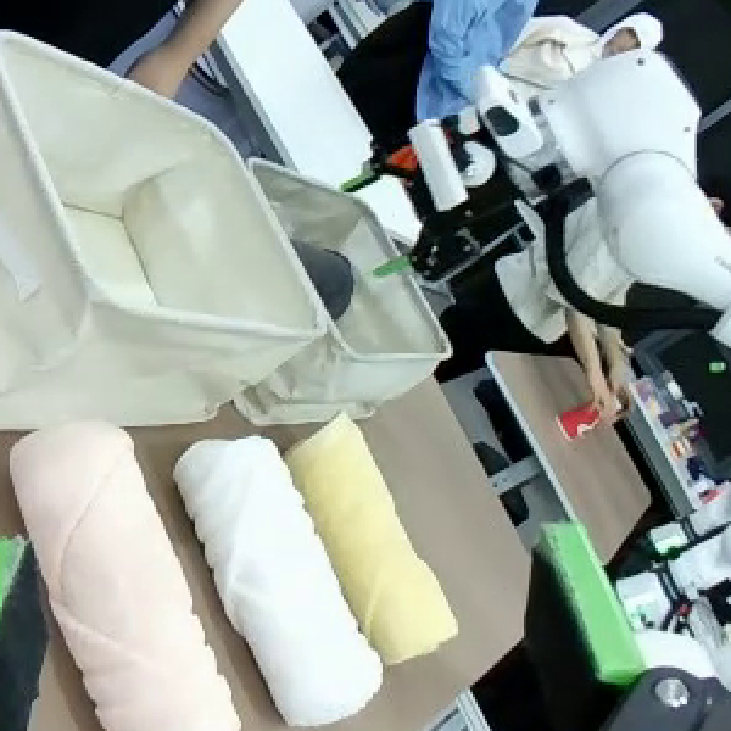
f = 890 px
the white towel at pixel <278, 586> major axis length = 210 millimetres
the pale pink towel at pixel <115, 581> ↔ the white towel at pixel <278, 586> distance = 154 millimetres
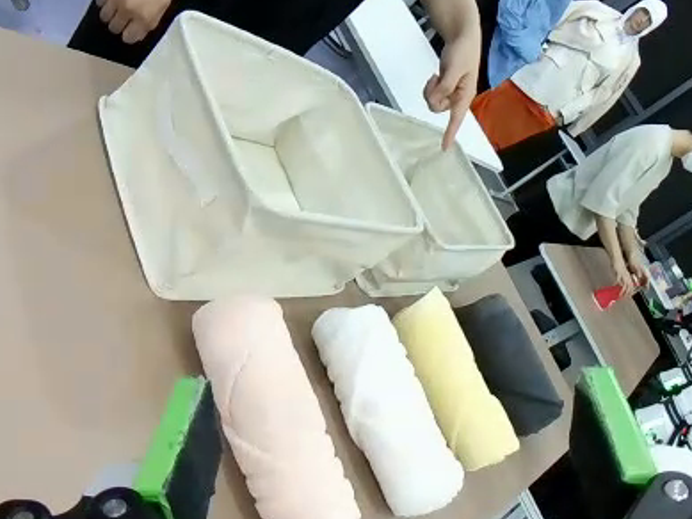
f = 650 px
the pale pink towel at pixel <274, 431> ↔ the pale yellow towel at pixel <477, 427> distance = 316 millimetres
